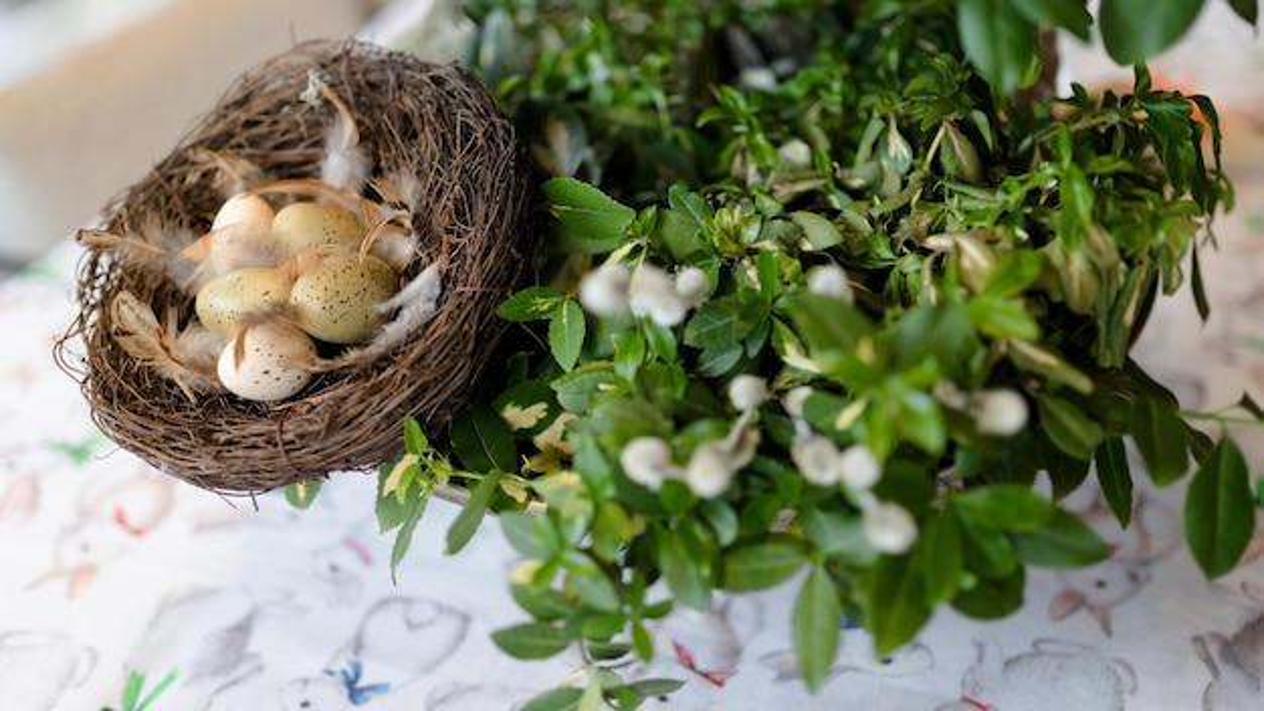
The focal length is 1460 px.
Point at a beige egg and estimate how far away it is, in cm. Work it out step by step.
Pixel: (344, 297)
Edges: (299, 318), (394, 273)
Size in the image = √((394 − 299)² + (318 − 273)²) = 105 px
True size ≈ 3.2 cm
Depth = focal length × true size / size in the image = 1460 × 3.2 / 105 = 44.5 cm
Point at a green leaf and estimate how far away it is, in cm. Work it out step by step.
Pixel: (1220, 510)
Edges: (1214, 576), (1226, 439)
Size in the image = √((1226 − 1214)² + (576 − 439)²) = 138 px
True size ≈ 3.4 cm
Depth = focal length × true size / size in the image = 1460 × 3.4 / 138 = 36.0 cm
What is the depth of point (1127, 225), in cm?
38.2
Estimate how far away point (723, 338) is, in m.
0.391
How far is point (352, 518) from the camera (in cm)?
50.1
